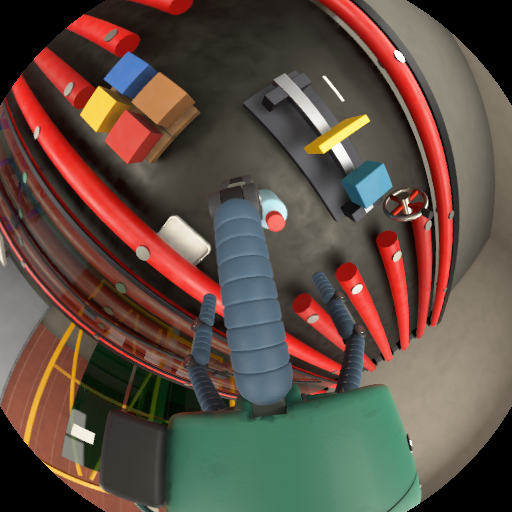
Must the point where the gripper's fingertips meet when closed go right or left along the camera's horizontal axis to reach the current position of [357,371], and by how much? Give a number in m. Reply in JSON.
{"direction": "right", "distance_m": 0.063}

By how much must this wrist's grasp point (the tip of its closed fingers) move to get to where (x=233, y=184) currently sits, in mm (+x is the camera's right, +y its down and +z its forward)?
(-13, -42, -88)

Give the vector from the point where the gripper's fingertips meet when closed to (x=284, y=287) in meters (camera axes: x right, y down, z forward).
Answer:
(0.085, 0.090, 0.357)

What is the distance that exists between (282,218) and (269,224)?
0.071 ft

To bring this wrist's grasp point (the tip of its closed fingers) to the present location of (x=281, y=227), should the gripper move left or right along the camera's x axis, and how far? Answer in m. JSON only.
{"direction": "right", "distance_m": 0.037}

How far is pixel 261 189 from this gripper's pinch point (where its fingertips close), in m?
0.26

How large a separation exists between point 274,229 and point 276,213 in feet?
0.08

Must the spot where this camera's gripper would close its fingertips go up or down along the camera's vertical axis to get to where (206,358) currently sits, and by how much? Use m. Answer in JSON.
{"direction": "down", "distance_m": 0.081}

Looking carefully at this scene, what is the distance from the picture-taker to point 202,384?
0.327 ft

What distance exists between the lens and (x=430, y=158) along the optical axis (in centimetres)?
27.8

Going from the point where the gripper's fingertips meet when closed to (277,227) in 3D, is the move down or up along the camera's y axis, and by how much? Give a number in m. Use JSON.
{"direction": "up", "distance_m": 0.049}

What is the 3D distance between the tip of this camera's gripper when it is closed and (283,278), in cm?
35.3

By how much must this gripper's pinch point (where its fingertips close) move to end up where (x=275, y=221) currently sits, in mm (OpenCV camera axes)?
(28, -57, 88)

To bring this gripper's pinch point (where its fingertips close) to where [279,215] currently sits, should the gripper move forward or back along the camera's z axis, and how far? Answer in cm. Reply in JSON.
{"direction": "forward", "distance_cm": 8.4}

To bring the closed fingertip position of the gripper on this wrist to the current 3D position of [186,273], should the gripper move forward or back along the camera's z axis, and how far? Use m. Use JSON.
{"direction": "forward", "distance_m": 0.207}

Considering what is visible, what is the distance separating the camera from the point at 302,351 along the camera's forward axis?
60.1 cm

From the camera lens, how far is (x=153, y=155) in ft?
0.95

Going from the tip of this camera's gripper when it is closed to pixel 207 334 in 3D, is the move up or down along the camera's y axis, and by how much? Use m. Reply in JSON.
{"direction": "down", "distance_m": 0.066}

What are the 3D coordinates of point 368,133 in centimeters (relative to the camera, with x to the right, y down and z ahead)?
(28.2, -30.7, 31.2)

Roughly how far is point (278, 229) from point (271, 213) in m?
0.03
